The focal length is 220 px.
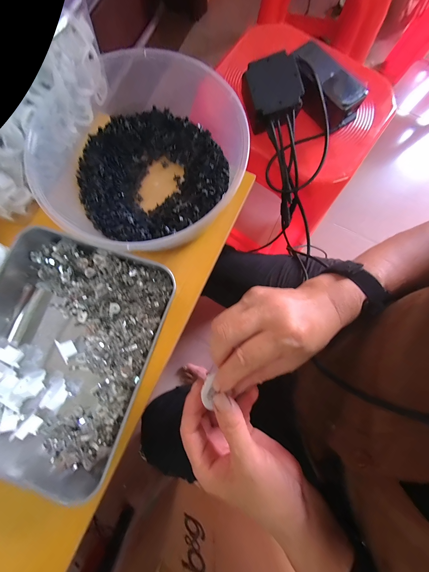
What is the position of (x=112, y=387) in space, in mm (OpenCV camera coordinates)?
(-123, 122, 265)

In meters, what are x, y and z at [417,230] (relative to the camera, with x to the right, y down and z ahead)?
(0.221, -0.060, 0.240)

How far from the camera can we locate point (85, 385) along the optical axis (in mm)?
277

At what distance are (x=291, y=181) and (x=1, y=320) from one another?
46.5 cm

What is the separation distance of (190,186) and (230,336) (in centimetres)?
22.7

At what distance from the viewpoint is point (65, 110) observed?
0.286 m

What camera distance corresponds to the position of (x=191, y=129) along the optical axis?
0.313 m

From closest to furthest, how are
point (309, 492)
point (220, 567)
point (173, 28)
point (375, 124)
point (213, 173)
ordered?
1. point (309, 492)
2. point (213, 173)
3. point (220, 567)
4. point (375, 124)
5. point (173, 28)

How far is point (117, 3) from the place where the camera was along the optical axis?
87.6 cm

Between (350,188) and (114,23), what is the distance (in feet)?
4.155

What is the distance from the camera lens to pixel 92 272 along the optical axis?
285mm

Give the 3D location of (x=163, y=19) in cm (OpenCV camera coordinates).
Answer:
(-22.2, -116.0, 96.1)

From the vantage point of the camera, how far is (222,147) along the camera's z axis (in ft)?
0.992

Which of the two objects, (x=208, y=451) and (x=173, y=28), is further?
(x=173, y=28)

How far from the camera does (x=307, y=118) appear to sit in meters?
0.384

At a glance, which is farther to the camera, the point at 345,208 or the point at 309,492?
the point at 345,208

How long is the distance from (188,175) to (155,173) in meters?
0.048

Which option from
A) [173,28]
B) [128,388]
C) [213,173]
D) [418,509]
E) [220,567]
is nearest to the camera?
[418,509]

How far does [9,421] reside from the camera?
0.254 metres

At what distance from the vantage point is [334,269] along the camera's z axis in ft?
0.741

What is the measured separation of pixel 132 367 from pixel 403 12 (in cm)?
154.9

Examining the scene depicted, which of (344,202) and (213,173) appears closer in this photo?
(213,173)

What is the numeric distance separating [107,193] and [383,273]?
1.105 ft
